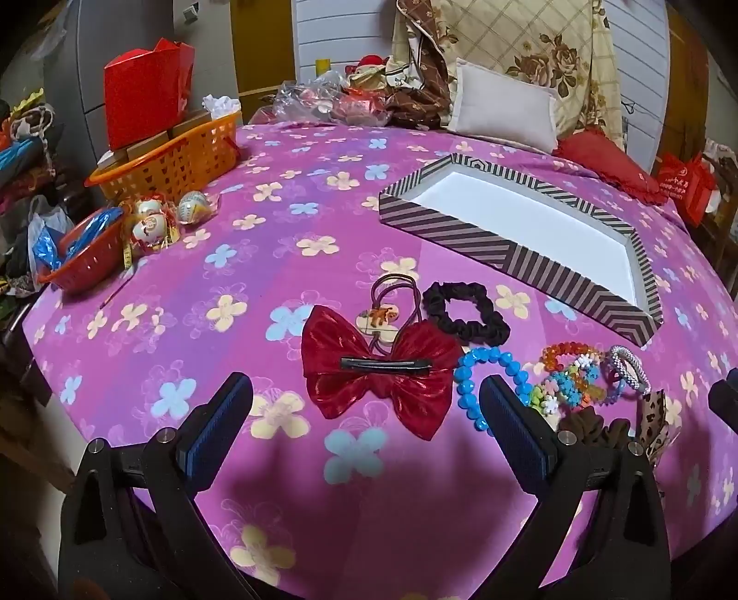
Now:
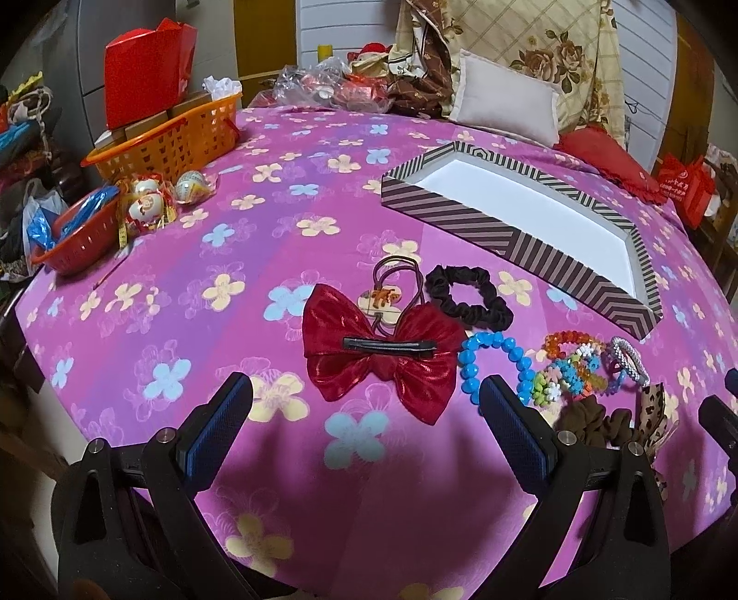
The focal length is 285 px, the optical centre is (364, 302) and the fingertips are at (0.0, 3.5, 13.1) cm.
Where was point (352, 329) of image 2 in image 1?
[350, 349]
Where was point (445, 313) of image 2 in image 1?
[442, 330]
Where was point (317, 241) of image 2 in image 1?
[316, 261]
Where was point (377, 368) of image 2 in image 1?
[374, 386]
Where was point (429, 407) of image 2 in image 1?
[426, 423]
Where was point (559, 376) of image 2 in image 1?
[556, 389]
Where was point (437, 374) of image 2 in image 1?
[433, 391]
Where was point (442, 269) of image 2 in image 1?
[438, 286]
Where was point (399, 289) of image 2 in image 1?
[397, 307]
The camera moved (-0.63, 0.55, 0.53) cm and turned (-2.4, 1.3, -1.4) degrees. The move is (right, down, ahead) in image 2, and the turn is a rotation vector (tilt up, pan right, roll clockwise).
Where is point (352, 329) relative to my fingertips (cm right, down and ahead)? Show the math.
Same point in image 1: (350, 349)
Lens distortion: small
Without the rotation = (350, 349) rotated by (2.4, -1.3, 1.4) degrees = (343, 336)
Shift in x = 343 - 352 = -9 px, too small to triangulate
Depth by eye ≈ 17.3 cm
Right of the camera = (x - centre x) * depth / focal length = (352 - 364) * 17.3 / 285 = -0.7 cm
Down from the camera = (y - centre y) * depth / focal length = (329 - 302) * 17.3 / 285 = 1.6 cm
From the fingertips = (right, down, depth) - fingertips = (-0.7, 1.6, 17.3) - (0.0, 3.5, 13.1) = (-0.7, -1.9, 4.2) cm
If I closed now, would that point be between the fingertips? no
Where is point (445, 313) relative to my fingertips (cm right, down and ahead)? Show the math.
Same point in image 1: (442, 330)
Lens distortion: small
Without the rotation = (442, 330) rotated by (2.4, -1.3, 1.4) degrees = (434, 320)
Shift in x = 434 - 445 = -11 px
Pixels from centre = 434 - 364 = 70 px
Depth = (focal length * move right - pixels from centre * move ahead) / shift = (285 * (-0.63) - 70 * 0.53) / (-11) = (-179.55 - 37.1) / (-11) = -216.65 / (-11) = 19.7 cm
Right of the camera = (x - centre x) * depth / focal length = (445 - 364) * 19.7 / 285 = 5.6 cm
Down from the camera = (y - centre y) * depth / focal length = (313 - 302) * 19.7 / 285 = 0.8 cm
From the fingertips = (right, down, depth) - fingertips = (5.6, 0.8, 19.7) - (0.0, 3.5, 13.1) = (5.6, -2.7, 6.6) cm
If I closed now, would that point be between the fingertips? no
